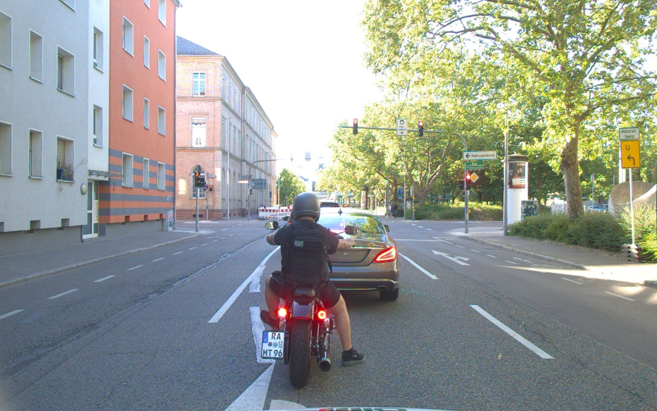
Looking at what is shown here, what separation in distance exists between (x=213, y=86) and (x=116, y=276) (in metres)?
38.3

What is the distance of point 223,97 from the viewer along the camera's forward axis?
165ft

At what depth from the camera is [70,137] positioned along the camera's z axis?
1829 centimetres

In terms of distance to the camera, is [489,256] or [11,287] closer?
[11,287]

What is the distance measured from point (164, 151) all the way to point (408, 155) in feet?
112

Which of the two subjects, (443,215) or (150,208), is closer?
(150,208)

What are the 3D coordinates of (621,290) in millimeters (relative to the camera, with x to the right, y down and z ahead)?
(5450, 1594, 10462)

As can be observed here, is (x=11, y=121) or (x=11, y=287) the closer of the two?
(x=11, y=287)

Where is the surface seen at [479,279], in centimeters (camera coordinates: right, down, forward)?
(303, 154, 1150)

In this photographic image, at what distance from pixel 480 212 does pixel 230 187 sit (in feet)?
78.8

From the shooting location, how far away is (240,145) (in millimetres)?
59816

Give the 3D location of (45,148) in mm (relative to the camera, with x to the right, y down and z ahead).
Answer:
(-8703, -1553, 16656)

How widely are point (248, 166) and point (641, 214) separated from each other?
51844 mm

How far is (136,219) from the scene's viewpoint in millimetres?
24776

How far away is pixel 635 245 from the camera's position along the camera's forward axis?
49.2 ft

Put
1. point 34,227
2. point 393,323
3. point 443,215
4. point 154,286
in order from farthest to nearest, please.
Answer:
point 443,215 > point 34,227 > point 154,286 > point 393,323

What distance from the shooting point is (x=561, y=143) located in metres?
23.9

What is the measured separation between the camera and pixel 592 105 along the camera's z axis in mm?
21750

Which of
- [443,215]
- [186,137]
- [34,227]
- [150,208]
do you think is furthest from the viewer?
[443,215]

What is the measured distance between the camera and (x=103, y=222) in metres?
21.9

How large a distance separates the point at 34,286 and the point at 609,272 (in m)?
12.8

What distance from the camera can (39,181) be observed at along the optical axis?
16.3 metres

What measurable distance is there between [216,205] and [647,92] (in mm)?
34644
